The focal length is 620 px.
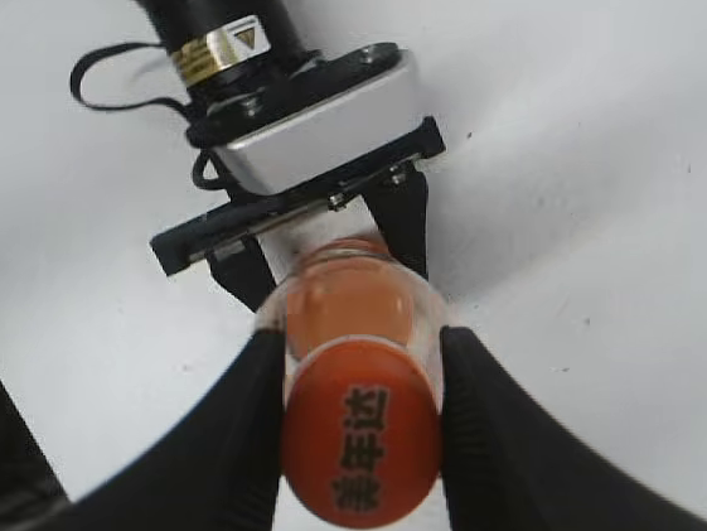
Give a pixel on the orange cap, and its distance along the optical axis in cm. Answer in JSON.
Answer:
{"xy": [362, 448], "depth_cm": 10.3}

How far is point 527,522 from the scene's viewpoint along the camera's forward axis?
6.3 centimetres

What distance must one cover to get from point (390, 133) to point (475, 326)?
164mm

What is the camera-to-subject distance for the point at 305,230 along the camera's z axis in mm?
344

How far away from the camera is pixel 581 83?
0.327m

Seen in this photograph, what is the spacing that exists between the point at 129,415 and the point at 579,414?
9.83 inches

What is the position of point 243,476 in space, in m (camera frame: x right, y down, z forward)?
(-0.014, 0.027, 0.080)

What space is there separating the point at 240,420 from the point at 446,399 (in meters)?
0.037

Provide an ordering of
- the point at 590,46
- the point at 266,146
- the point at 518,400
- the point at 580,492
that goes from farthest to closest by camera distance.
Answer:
1. the point at 590,46
2. the point at 266,146
3. the point at 518,400
4. the point at 580,492

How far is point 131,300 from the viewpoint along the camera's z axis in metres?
0.353

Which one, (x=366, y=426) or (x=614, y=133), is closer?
(x=366, y=426)

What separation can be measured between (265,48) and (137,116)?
134 millimetres

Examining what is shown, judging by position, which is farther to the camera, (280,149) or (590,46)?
(590,46)

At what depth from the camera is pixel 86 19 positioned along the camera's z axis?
348 millimetres

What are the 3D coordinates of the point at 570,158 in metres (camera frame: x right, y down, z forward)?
(0.117, -0.058, 0.330)

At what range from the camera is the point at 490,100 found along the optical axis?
33.2 cm

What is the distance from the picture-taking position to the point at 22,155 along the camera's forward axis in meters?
0.355

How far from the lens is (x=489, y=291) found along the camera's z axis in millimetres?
338
